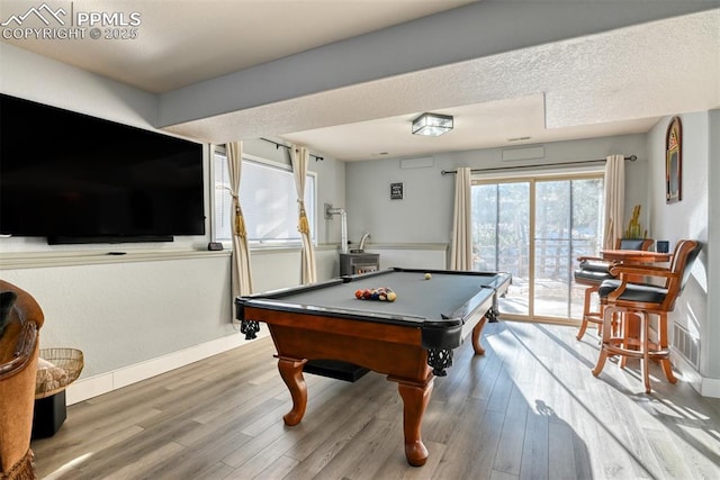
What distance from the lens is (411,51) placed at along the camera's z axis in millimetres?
2057

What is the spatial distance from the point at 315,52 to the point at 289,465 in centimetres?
245

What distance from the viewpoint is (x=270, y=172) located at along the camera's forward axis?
4543mm

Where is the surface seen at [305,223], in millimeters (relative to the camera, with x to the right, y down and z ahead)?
(-730, -226, 4832)

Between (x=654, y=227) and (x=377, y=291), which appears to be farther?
(x=654, y=227)

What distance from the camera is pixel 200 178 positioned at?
3.45 meters

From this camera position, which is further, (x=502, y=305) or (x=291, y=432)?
(x=502, y=305)

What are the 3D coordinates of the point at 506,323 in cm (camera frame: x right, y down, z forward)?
(201, 114, 495)

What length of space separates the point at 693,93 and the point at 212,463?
3637mm

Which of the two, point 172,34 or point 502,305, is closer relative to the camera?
point 172,34

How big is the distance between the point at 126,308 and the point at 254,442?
5.31ft

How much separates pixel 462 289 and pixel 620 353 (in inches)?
53.9

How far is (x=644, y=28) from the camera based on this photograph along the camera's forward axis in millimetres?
1620

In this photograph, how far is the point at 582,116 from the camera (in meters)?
2.71

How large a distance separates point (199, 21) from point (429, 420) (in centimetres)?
277

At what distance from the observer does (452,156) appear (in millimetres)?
5430

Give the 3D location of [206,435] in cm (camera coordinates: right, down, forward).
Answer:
(-92, 117, 216)

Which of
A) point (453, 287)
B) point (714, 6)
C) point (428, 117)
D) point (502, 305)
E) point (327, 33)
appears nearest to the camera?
point (714, 6)

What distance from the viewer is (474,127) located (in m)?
4.17

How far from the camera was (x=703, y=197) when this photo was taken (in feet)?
8.89

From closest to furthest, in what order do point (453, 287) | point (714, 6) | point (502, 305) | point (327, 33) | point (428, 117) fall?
point (714, 6) → point (327, 33) → point (453, 287) → point (428, 117) → point (502, 305)

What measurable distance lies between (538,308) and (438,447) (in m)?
3.72

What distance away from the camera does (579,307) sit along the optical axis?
194 inches
